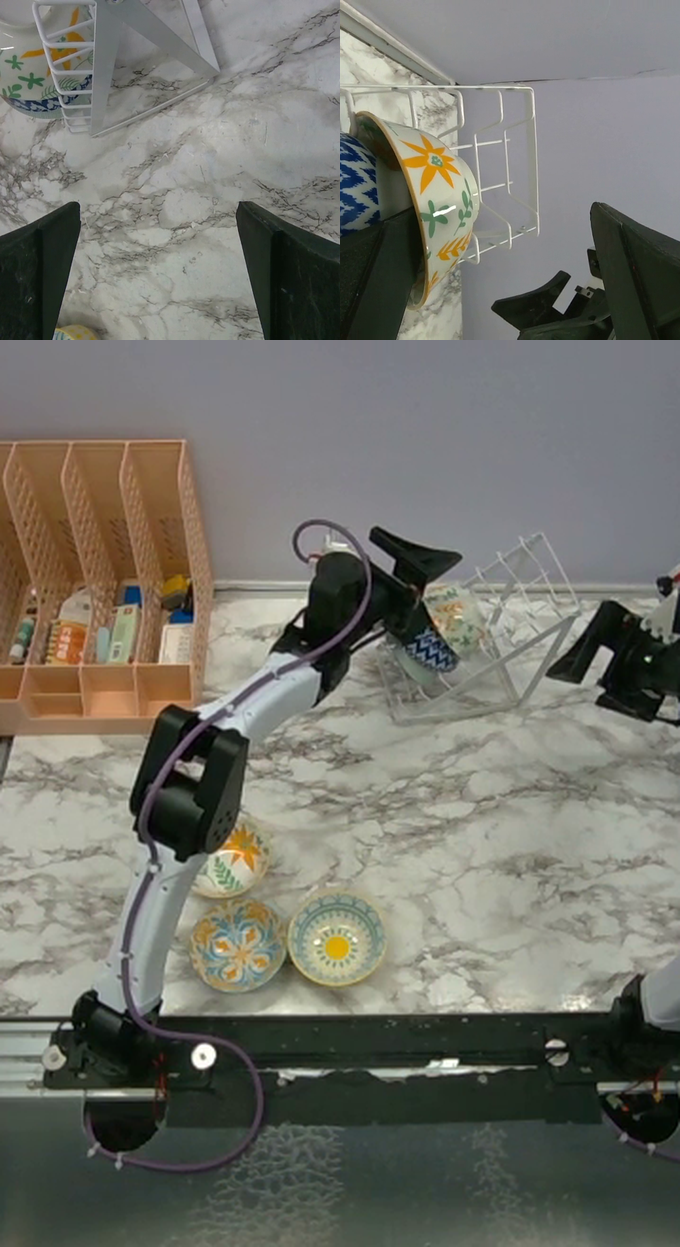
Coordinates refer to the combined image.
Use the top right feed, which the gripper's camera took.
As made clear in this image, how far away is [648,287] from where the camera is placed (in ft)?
0.266

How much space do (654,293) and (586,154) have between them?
1.849ft

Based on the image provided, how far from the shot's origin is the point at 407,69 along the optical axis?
45.0 cm

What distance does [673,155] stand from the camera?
576 mm

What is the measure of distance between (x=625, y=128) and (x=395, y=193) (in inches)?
22.31

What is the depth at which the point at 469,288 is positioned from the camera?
0.662m

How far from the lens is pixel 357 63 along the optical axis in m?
0.333

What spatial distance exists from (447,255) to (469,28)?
1.174 feet

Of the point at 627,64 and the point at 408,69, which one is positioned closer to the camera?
the point at 408,69

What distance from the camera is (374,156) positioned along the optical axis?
0.469 feet

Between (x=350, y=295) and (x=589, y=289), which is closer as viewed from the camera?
(x=350, y=295)

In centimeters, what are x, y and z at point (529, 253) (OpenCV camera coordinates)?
(4.6, 19.7, 65.3)

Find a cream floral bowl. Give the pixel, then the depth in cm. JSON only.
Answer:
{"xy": [438, 191], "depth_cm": 13.9}

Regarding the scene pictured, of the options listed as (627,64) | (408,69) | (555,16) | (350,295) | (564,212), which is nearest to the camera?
(350,295)

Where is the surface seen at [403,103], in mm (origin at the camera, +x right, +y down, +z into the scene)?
(-160, -100, 424)

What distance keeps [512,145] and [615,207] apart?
27.6 centimetres

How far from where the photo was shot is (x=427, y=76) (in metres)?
0.515

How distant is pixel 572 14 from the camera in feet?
1.190
